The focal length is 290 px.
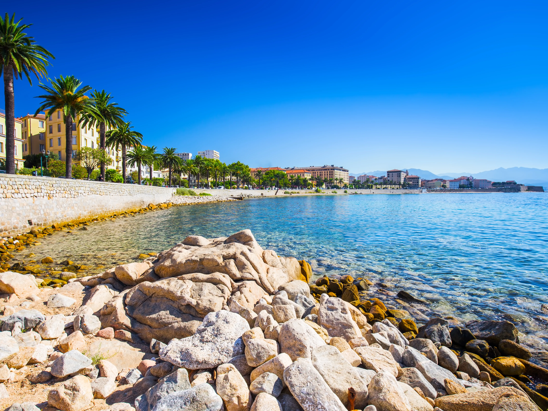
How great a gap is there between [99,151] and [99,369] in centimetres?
5084

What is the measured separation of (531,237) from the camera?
69.0 ft

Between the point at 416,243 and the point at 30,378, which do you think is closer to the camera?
the point at 30,378

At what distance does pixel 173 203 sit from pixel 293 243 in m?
42.3

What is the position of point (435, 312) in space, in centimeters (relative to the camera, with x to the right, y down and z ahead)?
(470, 311, 837)

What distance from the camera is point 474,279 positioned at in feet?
36.7

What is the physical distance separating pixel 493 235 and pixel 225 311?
79.4 feet

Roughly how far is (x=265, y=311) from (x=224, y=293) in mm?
1504

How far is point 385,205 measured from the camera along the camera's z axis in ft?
232

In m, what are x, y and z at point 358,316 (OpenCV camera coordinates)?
(1.99, 2.62, 6.82)

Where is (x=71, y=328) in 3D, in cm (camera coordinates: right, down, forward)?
(-396, 240, 567)

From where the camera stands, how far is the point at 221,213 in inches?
1614

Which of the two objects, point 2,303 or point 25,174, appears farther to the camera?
point 25,174

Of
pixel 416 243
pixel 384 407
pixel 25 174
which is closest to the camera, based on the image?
pixel 384 407

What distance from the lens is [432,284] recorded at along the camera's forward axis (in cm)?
1060

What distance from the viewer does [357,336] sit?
5420 millimetres

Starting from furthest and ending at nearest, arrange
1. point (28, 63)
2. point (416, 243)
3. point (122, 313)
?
point (28, 63) > point (416, 243) > point (122, 313)

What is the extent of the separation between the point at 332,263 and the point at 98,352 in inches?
415

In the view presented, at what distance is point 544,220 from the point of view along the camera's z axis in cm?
3294

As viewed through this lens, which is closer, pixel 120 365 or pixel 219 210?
pixel 120 365

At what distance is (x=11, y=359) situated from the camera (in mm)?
4187

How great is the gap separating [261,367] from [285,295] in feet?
11.2

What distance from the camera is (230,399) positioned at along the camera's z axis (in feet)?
10.7
